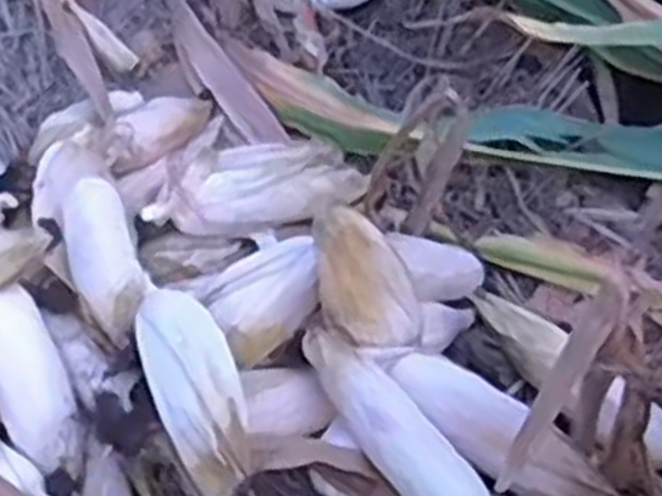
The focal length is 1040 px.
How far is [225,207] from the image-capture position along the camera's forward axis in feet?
3.42

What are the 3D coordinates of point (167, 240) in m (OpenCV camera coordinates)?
(-0.166, -0.007, 1.053)

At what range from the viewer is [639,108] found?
129.8cm

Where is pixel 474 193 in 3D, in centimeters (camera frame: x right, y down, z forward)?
(16.4, -6.3, 121.4)

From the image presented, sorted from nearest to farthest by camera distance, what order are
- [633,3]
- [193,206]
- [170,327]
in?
[170,327], [193,206], [633,3]

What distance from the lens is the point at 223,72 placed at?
4.360 ft

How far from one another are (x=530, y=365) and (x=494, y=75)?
1.613 feet

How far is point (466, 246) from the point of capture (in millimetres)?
1113

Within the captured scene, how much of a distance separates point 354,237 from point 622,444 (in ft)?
0.93

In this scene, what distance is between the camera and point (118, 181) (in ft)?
3.59

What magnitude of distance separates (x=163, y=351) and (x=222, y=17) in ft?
2.48

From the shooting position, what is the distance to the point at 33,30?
1.43 m

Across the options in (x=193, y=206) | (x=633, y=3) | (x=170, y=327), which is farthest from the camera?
(x=633, y=3)

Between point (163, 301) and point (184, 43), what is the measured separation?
609mm

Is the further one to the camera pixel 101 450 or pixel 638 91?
pixel 638 91

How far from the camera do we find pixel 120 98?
1.24 meters

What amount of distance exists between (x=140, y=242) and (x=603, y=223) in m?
0.50

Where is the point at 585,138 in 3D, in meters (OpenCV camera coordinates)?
(0.280, -0.121, 1.176)

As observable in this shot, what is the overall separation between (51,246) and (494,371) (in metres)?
0.45

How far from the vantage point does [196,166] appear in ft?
3.49

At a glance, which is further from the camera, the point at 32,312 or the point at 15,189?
the point at 15,189

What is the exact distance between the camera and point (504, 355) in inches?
41.83

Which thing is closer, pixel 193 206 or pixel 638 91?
pixel 193 206
